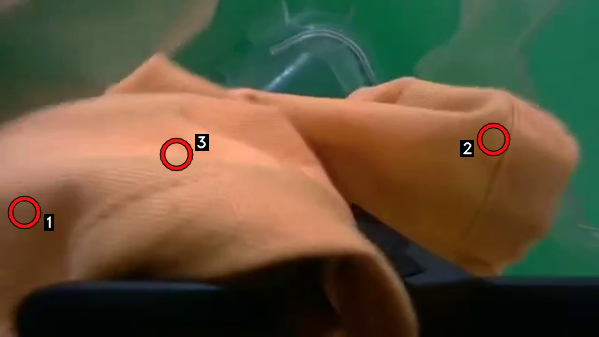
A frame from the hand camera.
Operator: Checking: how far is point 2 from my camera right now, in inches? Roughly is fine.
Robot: The distance from the camera to point 2 is 4 inches.
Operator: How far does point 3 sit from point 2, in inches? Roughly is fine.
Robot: Between point 2 and point 3, the distance is 4 inches.
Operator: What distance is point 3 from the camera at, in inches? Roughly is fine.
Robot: Point 3 is at a depth of 3 inches.
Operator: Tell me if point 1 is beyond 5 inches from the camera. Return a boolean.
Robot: False
